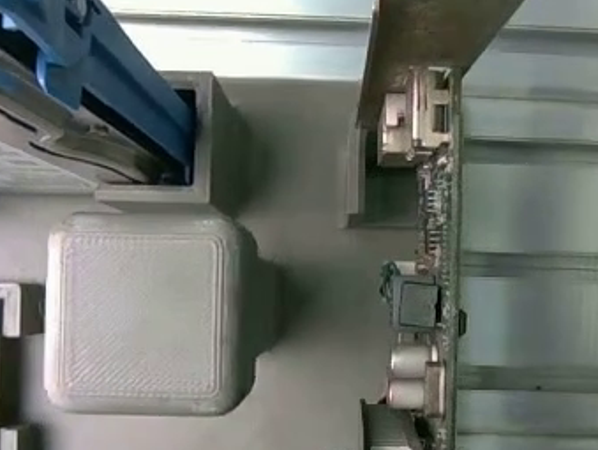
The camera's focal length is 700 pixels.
**Question:** Taking depth into account, what's the distance between point <593, 295> and the gpu @ <433, 313>?
A) 12.4 centimetres
B) 6.8 centimetres
C) 22.6 centimetres
D) 3.8 centimetres
**Answer:** A

**Question:** Can you see whether the gpu @ <433, 313> or point <364, 246> is farther from the camera?
A) point <364, 246>
B) the gpu @ <433, 313>
**Answer:** A

**Question:** Find out if point <512, 87> is farther than 36 centimetres from the camera
A) Yes
B) No
**Answer:** B

**Question:** Give the depth of point <505, 59> relative to the camera.
A) 35.9 centimetres
B) 24.3 centimetres
**Answer:** B

